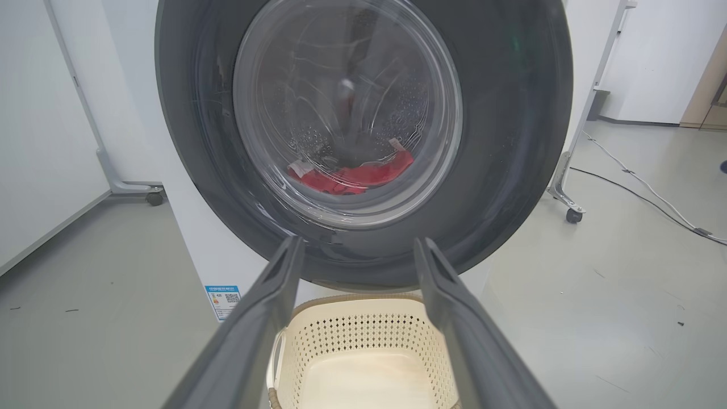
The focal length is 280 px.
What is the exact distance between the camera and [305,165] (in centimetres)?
47.4

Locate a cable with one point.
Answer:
(642, 198)

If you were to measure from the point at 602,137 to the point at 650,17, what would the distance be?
1.10 meters

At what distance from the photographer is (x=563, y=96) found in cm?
26.4

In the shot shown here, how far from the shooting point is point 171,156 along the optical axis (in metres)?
0.39

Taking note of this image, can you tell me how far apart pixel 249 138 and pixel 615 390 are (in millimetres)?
785

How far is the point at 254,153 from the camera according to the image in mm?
412

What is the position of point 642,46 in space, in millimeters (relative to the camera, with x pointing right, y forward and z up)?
(2346, 2171, 1460)

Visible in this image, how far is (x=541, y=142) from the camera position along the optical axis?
0.942 ft

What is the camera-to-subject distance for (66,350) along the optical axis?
1.770 ft

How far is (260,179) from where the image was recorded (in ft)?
1.38

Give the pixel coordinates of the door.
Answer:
(511, 142)

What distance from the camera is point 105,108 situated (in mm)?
924

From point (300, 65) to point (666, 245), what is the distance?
1282mm

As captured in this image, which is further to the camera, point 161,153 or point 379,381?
point 379,381

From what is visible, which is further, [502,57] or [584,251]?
[584,251]

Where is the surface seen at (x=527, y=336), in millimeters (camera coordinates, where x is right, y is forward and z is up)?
(361, 604, -259)

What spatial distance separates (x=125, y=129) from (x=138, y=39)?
874 mm
